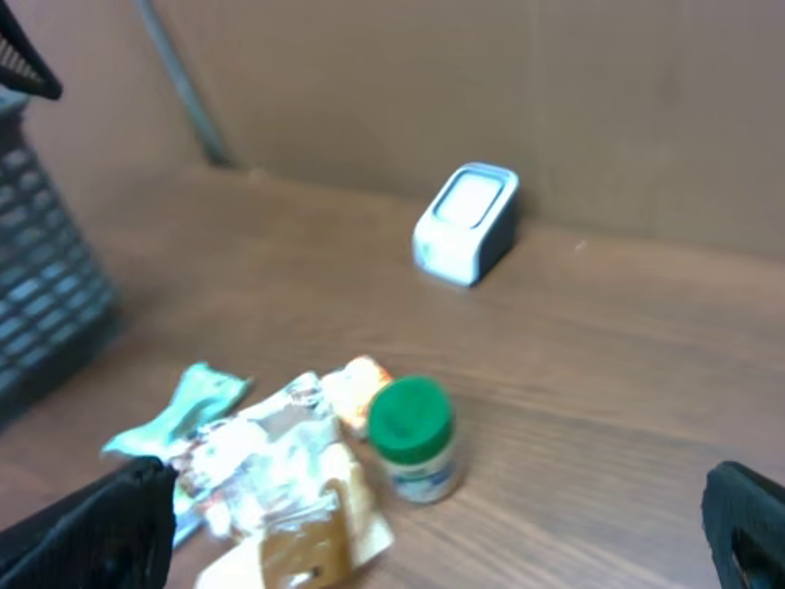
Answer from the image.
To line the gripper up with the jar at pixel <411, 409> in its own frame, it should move 1.3 inches to the left and 6.9 inches down.
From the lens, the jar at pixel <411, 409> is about 15.7 inches away.
